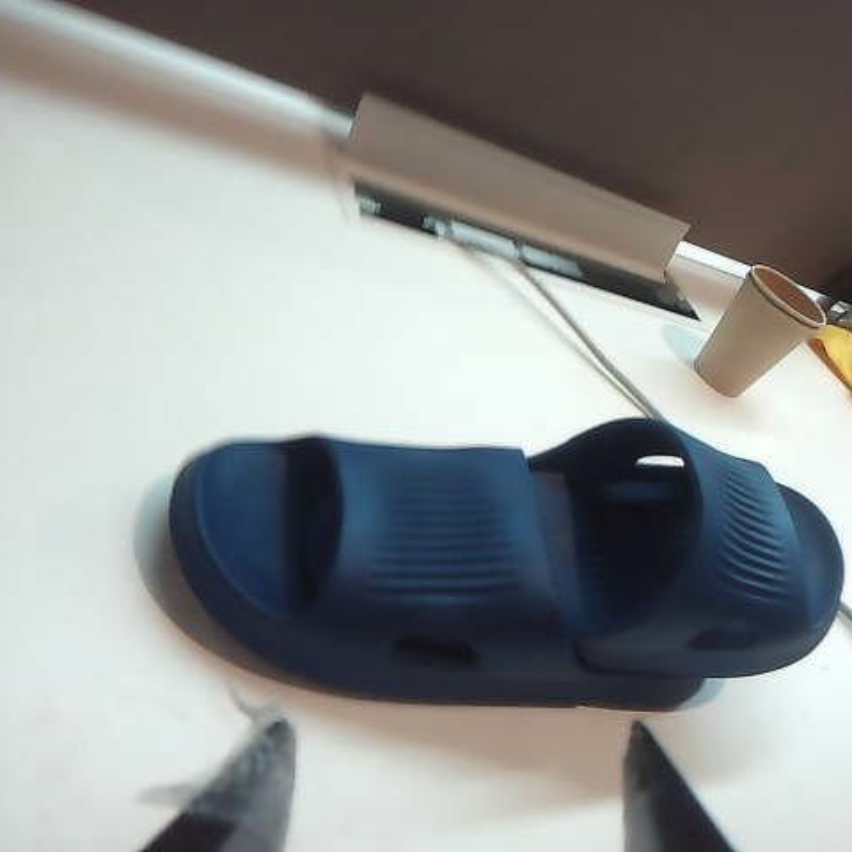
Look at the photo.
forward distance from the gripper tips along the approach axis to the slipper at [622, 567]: 25.3 centimeters
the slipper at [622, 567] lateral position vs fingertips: 5.1 centimeters right
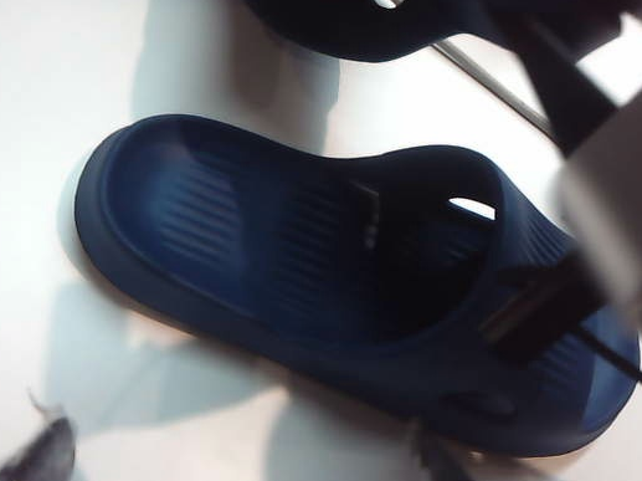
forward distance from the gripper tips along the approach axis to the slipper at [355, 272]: 14.3 centimeters
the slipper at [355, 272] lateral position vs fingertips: 3.7 centimeters right
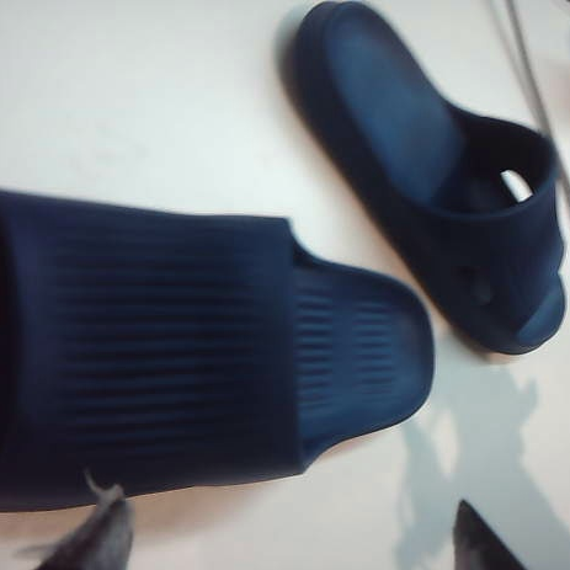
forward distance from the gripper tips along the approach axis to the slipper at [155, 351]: 8.0 centimeters
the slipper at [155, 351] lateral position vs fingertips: 5.0 centimeters left
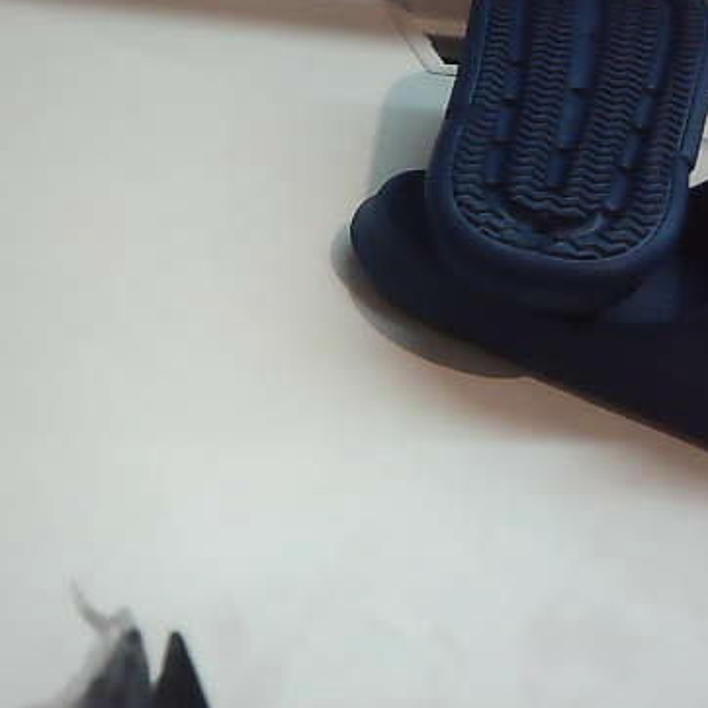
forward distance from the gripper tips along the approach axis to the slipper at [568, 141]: 27.2 centimeters
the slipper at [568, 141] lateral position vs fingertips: 13.6 centimeters right
